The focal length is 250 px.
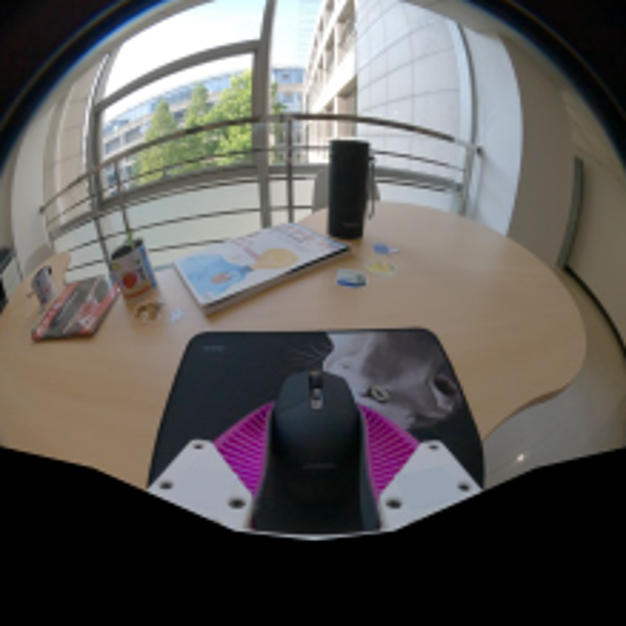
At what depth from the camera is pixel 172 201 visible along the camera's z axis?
56.74 inches

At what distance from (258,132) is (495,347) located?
1636 millimetres

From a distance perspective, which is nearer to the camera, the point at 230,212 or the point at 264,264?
the point at 264,264

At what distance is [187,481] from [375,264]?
41.4 centimetres

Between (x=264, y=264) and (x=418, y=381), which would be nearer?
(x=418, y=381)

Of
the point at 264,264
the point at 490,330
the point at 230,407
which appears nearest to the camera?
the point at 230,407

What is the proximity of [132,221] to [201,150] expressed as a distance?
77.4 centimetres

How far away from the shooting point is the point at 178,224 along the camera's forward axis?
155.8cm

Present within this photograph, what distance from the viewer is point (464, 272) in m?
0.41

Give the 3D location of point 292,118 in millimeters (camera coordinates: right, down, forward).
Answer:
(-121, -1147, 1137)

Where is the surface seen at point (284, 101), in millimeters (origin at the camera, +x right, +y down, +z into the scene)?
(-184, -1335, 1133)

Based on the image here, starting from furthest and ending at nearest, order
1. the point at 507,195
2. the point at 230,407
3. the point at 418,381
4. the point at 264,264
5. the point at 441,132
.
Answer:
the point at 441,132, the point at 507,195, the point at 264,264, the point at 418,381, the point at 230,407

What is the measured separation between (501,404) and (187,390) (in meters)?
0.33

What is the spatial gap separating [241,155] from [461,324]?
1.64m

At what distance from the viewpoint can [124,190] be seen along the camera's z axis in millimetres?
1288

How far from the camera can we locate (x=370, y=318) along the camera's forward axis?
310mm

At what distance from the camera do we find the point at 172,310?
32.0 centimetres

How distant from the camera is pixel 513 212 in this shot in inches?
43.28

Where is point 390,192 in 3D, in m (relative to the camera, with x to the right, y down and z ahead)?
(0.564, -0.881, 1.624)

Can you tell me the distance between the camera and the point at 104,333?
27.7 centimetres

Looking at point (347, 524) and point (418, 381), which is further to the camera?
point (418, 381)

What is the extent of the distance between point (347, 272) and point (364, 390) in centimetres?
21.9

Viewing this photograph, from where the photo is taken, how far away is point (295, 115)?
1126 mm
